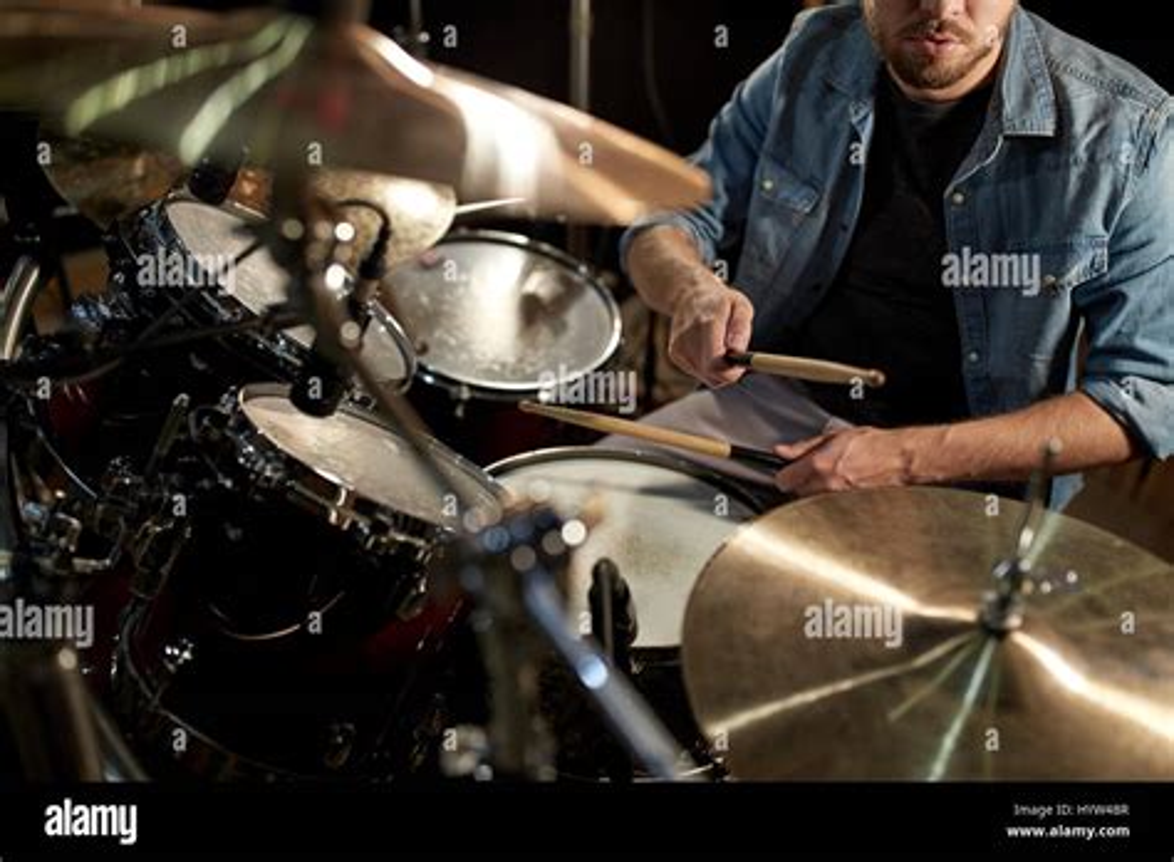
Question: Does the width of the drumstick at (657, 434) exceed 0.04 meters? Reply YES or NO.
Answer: NO.

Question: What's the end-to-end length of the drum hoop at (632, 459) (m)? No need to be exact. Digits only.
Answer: 0.3

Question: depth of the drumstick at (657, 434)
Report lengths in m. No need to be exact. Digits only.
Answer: 2.3

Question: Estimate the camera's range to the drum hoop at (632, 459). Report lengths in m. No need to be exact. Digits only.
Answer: 2.3

